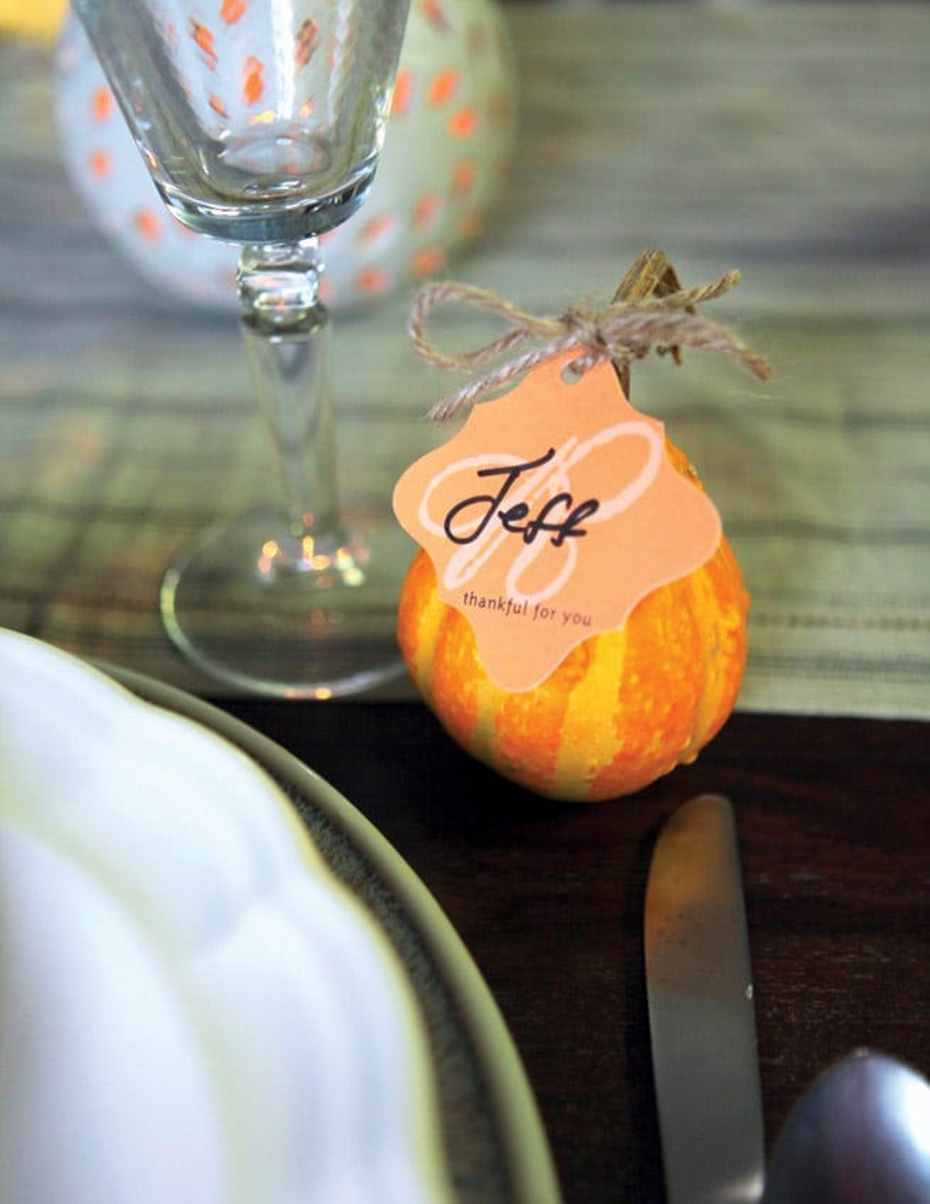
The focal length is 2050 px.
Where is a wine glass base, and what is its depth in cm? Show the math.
Pixel: (288, 606)
Edge pixels: (161, 598), (394, 615)
Span in the image = sqrt((394 - 161)^2 + (615 - 598)^2) = 234 px
True span: about 6.1 cm
Distance from the camera = focal length * true span / span in the image = 2050 * 6.1 / 234 = 53.4 cm
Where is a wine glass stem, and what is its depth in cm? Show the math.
Pixel: (291, 375)
Edge pixels: (274, 244), (317, 537)
Span in the image = sqrt((317 - 274)^2 + (537 - 244)^2) = 296 px
True span: about 7.1 cm
Distance from the camera = focal length * true span / span in the image = 2050 * 7.1 / 296 = 49.2 cm
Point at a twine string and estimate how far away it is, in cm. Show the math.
Pixel: (575, 331)
Edge pixels: (413, 345), (751, 348)
Span in the image = sqrt((751 - 413)^2 + (348 - 345)^2) = 338 px
True span: about 6.7 cm
Distance from the camera = focal length * true span / span in the image = 2050 * 6.7 / 338 = 40.6 cm
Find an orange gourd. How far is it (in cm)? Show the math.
Pixel: (611, 672)
Edge pixels: (538, 791), (734, 276)
Span in the image = sqrt((734 - 538)^2 + (791 - 276)^2) = 551 px
True span: about 11.6 cm
Distance from the camera = focal length * true span / span in the image = 2050 * 11.6 / 551 = 43.2 cm
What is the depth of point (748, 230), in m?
0.68
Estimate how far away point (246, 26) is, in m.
0.44
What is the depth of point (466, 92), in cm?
58.2
